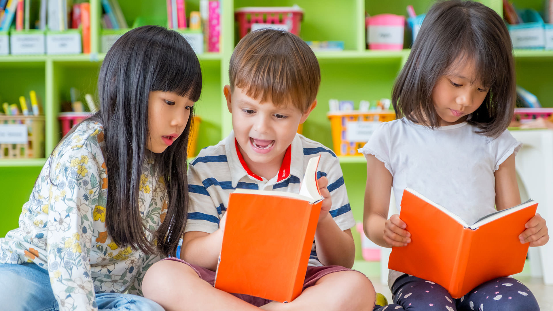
Is the orange hardcover book at column 269, row 240 in front of the pink storage basket at column 269, row 17, as seen from the camera? Answer yes or no. Answer: yes
Checking: how far is the open orange book at column 459, row 244 from the orange plastic basket at column 343, row 125? Round it. Use a full sentence. Answer: Taking depth into account, the open orange book at column 459, row 244 and the orange plastic basket at column 343, row 125 are 0.88 m apart.
I'd like to know the distance between the surface at column 504, row 235 and the surface at column 466, row 157. Round it. Use a full sentence. Answer: A straight line from the surface at column 504, row 235 to the surface at column 466, row 157 would be 0.23 m long.
Depth-wise, which is further back, the open orange book at column 459, row 244 or the surface at column 466, row 157? Use a full sentence. Answer: Of the open orange book at column 459, row 244 and the surface at column 466, row 157, the one with the larger depth is the surface at column 466, row 157.
